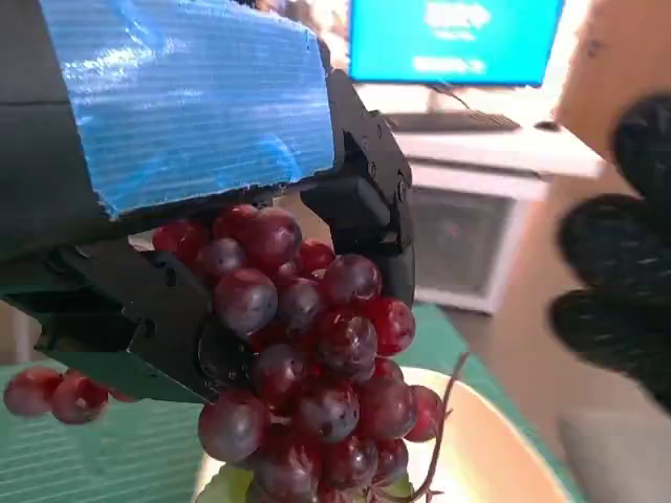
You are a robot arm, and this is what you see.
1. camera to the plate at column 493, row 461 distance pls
approx. 0.314 meters
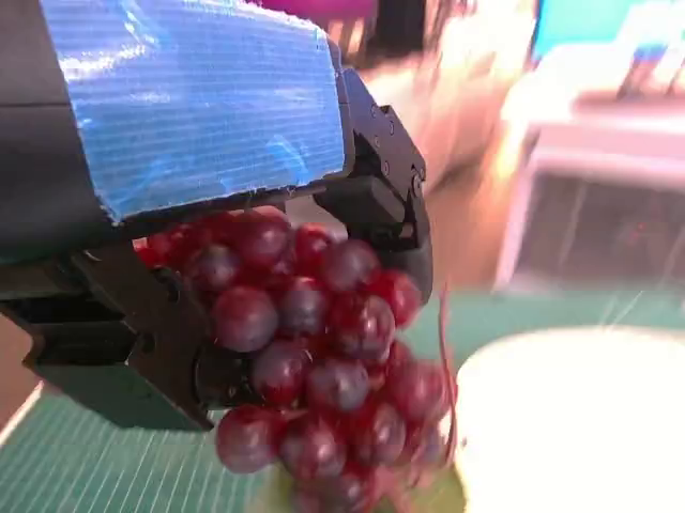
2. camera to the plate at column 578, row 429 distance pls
approx. 0.303 meters
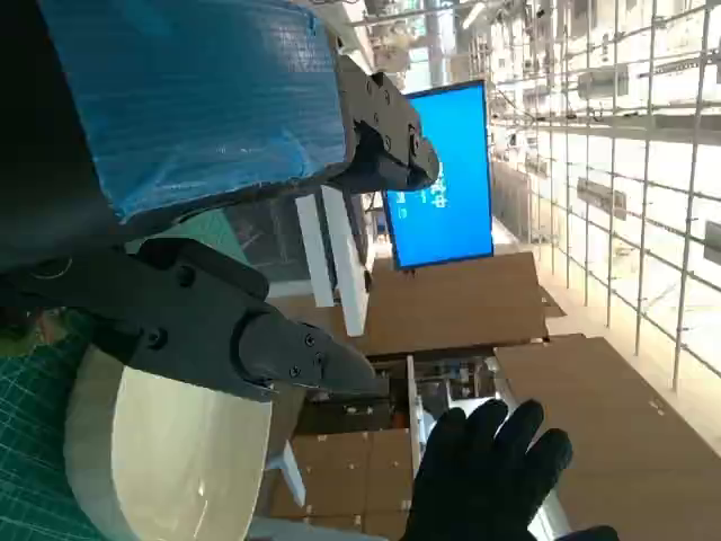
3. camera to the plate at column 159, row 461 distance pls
approx. 0.355 meters
